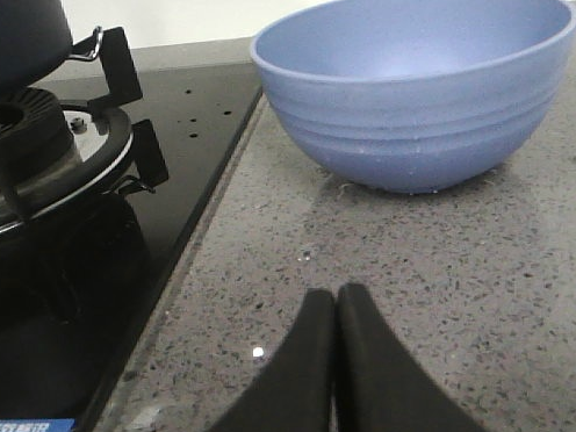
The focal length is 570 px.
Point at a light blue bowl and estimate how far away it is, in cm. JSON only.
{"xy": [417, 81], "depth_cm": 20.4}
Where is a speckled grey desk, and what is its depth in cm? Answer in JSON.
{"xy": [544, 292], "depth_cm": 20.8}
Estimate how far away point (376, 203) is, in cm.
27.4
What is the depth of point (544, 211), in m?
0.250
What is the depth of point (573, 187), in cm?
26.3
